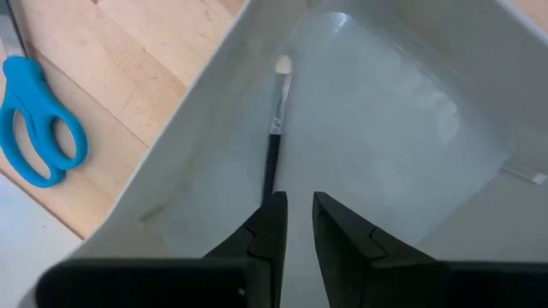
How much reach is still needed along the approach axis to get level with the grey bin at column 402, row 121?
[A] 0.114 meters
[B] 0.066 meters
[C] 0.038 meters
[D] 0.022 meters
[C] 0.038 meters

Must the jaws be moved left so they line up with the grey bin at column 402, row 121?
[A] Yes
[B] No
[B] No

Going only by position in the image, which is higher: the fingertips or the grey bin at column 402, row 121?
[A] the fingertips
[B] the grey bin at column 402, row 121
[B] the grey bin at column 402, row 121

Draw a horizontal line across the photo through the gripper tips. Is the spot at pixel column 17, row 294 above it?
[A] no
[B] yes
[A] no

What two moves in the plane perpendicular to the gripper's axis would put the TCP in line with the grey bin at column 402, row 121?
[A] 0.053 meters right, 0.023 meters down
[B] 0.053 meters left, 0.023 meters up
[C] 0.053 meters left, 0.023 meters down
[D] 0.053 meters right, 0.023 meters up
[D] 0.053 meters right, 0.023 meters up

